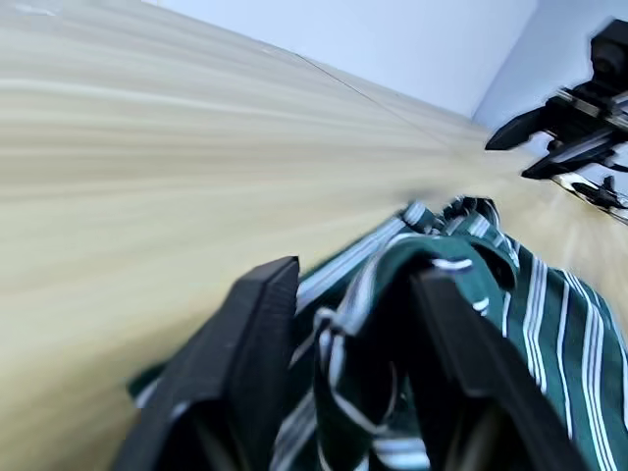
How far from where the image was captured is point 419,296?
0.227 ft

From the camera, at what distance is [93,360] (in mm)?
96

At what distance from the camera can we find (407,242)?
0.084 meters

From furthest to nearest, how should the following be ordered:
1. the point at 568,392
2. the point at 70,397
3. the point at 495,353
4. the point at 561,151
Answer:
the point at 561,151, the point at 568,392, the point at 70,397, the point at 495,353

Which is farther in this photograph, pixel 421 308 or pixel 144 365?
pixel 144 365

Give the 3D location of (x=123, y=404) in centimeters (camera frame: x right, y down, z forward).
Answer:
(-6.0, 4.7, 9.0)

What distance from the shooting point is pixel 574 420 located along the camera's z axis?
149 mm

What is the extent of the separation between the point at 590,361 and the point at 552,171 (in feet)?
0.529

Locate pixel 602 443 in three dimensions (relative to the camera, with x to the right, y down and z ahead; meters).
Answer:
(0.142, 0.097, 0.146)

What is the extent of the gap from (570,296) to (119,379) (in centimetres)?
29.1

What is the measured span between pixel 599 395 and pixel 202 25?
0.661m

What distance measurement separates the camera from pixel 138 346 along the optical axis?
10.5 centimetres

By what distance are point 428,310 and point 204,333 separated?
48 mm

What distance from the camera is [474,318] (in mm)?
64

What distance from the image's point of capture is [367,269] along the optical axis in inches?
3.26

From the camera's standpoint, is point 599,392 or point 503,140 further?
point 503,140

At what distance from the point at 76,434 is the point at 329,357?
7.3 cm

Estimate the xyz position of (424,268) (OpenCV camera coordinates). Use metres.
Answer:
(0.028, 0.005, 0.082)

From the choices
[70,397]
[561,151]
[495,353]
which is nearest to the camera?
[495,353]

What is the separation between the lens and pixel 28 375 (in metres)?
0.085

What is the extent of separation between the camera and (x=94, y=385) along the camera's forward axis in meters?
0.091

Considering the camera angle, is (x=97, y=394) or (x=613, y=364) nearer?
(x=97, y=394)

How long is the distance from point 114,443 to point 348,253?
13.9cm
